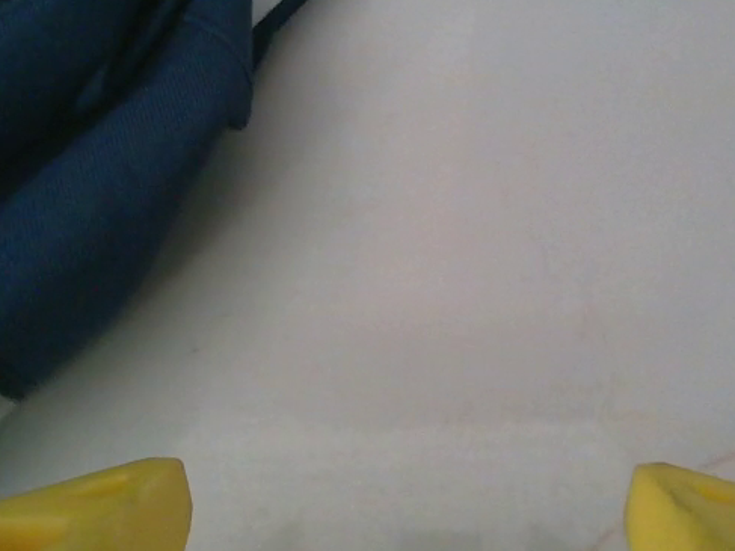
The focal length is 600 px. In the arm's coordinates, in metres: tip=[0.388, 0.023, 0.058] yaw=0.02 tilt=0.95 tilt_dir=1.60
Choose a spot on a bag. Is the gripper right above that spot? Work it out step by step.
Bag: at (56, 144)
Spot straight below the gripper: (410, 520)
Offset right in the picture: about -0.076 m
Offset up in the picture: about 0.070 m
Picture right, in the arm's axes = (cos(yaw), sin(yaw)) = (cos(0.02), sin(0.02)) = (1.000, 0.020)
Picture up, in the arm's axes = (-sin(yaw), cos(yaw)) = (-0.020, 1.000)
Move = offset right * picture right + offset up * picture up = -0.076 * (1.000, 0.020) + 0.070 * (-0.020, 1.000) = (-0.077, 0.068) m
Goal = tip + move = (0.388, 0.023) + (-0.077, 0.068) = (0.311, 0.091) m
Length of the move = sqrt((-0.077)^2 + 0.068^2) = 0.103 m
Lined up (within 0.02 m)? 0.103 >= 0.02, so no
